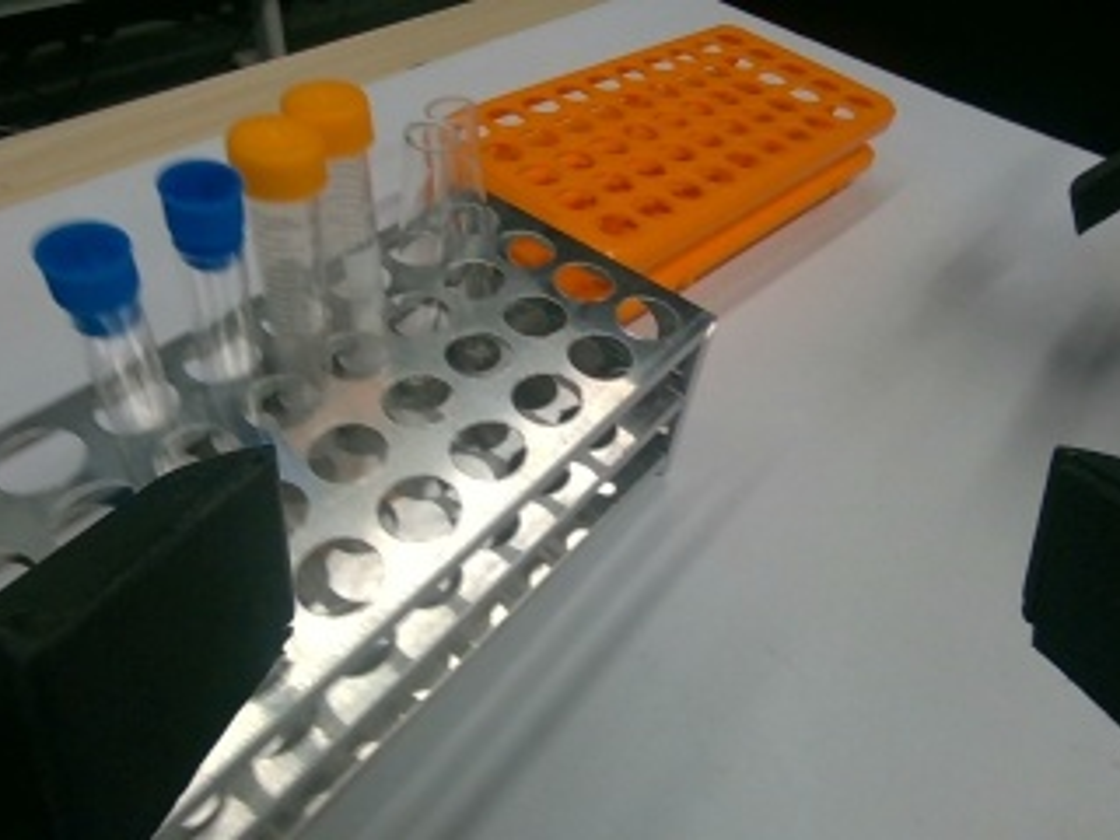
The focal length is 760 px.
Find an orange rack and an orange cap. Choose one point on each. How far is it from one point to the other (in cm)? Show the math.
Orange rack: pixel (666, 148), depth ~ 35.3 cm
Orange cap: pixel (274, 148), depth ~ 16.5 cm
Difference across the image ~ 12.4 cm
Depth difference = 35.3 - 16.5 = 18.8 cm
Distance = sqrt(difference across the image**2 + depth difference**2) = sqrt(12.4**2 + 18.8**2) = 22.5 cm
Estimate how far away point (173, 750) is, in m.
0.07
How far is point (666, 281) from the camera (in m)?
0.33
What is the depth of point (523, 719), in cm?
21.7
